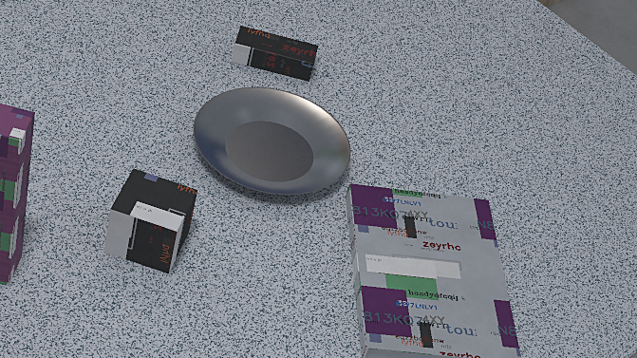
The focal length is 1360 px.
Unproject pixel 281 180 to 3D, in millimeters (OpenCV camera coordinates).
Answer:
(-38, 2, 1411)

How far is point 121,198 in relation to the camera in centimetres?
126.3

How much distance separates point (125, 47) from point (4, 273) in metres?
0.385

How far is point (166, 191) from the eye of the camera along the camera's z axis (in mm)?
1283

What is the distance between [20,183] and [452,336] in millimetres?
424

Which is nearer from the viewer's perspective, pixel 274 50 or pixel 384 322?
pixel 384 322

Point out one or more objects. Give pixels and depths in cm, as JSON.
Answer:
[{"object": "book", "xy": [429, 281], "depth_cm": 132.8}, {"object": "box", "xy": [150, 220], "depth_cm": 125.0}, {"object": "plate", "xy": [271, 141], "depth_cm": 145.3}]

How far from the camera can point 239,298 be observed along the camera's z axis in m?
1.284

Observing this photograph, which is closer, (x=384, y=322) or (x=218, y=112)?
(x=384, y=322)

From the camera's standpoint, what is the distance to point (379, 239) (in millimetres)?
1356

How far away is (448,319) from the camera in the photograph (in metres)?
1.296

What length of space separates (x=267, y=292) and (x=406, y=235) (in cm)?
16.3

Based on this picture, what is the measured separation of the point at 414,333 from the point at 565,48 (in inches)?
22.59

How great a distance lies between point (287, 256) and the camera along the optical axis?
1338 millimetres

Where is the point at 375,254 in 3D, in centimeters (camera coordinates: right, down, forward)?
(5.6, 7.4, 134.0)

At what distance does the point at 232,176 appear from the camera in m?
1.379

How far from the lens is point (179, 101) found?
4.842 feet
